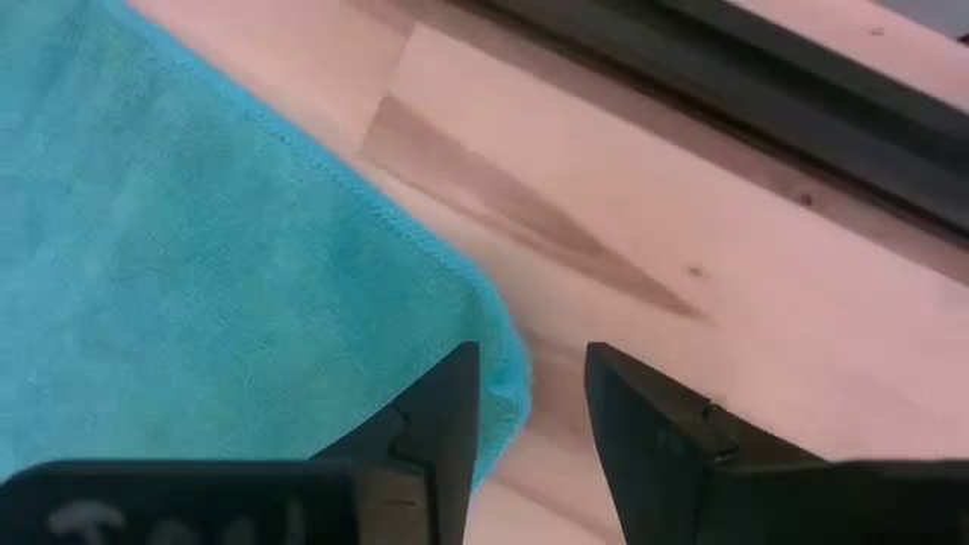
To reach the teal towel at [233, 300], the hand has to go left.
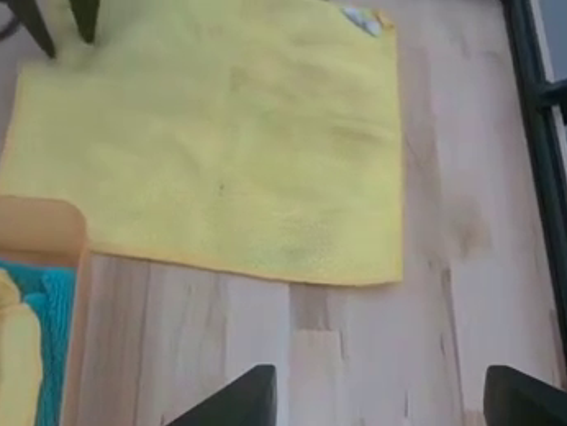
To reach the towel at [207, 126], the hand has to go left.
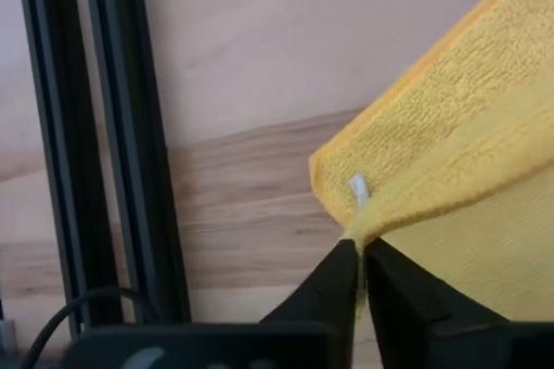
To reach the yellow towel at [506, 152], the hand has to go right.
